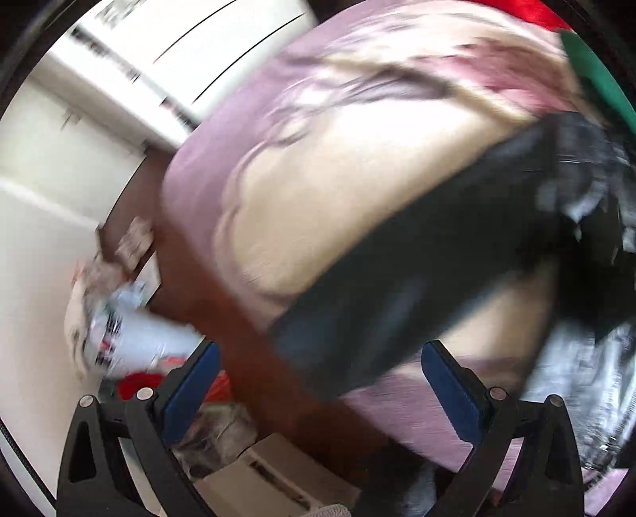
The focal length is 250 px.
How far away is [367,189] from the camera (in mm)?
238

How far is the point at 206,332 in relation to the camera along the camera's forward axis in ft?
2.938

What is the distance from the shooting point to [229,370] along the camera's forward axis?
2.715 ft

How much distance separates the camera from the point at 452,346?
178 mm

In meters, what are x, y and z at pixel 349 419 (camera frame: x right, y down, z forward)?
(0.109, 0.484, 0.658)

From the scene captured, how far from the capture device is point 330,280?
226 mm

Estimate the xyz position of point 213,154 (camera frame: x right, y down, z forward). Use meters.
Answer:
(-0.188, -0.210, 0.376)

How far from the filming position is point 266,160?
1.020 ft

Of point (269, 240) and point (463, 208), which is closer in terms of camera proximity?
point (463, 208)

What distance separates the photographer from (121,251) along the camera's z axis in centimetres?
103.9

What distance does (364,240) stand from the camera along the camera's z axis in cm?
22.3

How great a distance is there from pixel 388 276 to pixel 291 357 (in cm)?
12.8

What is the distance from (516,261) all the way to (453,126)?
0.172 metres

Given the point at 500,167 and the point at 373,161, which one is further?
the point at 373,161

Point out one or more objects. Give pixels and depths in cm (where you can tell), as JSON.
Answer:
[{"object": "floral purple blanket", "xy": [357, 167], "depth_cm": 25.0}, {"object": "white wardrobe", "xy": [167, 52]}]

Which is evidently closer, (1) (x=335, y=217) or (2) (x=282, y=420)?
(1) (x=335, y=217)

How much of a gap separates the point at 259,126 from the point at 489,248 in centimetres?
37.8

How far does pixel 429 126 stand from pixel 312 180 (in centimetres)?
16.0
